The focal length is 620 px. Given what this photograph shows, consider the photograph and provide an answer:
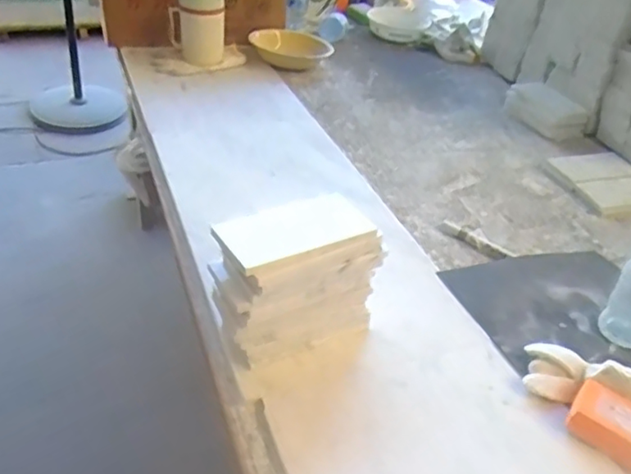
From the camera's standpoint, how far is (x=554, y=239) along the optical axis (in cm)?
92.5

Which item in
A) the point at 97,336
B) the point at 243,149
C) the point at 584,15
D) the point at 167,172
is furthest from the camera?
the point at 97,336

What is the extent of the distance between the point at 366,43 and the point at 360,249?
39.99 inches

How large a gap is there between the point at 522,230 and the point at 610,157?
28.8 cm

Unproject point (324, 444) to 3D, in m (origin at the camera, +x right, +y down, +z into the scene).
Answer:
(0.009, 0.198, 0.593)

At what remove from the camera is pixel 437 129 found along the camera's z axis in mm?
1173

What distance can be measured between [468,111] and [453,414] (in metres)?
0.78

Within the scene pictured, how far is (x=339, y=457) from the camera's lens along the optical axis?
58.4 centimetres

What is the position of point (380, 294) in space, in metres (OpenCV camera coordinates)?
(0.079, 0.070, 0.756)

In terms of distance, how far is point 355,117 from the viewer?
117.2 centimetres

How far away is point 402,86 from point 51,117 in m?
1.46

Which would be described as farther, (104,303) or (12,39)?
(12,39)

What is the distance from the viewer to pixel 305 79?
4.195 ft

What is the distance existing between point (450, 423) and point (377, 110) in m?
0.73

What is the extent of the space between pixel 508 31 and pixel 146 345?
116.3 cm

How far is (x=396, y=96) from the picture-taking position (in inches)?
49.90

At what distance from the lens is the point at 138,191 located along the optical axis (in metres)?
1.55

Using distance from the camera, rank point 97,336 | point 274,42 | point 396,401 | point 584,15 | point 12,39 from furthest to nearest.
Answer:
point 12,39 > point 97,336 > point 274,42 > point 584,15 > point 396,401

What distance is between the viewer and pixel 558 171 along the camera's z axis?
1.05m

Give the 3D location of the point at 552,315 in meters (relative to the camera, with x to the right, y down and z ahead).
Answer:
(0.293, 0.097, 0.768)

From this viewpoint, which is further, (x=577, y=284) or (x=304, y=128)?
(x=304, y=128)

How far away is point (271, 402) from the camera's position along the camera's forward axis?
2.036 feet

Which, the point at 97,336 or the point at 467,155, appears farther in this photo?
the point at 97,336
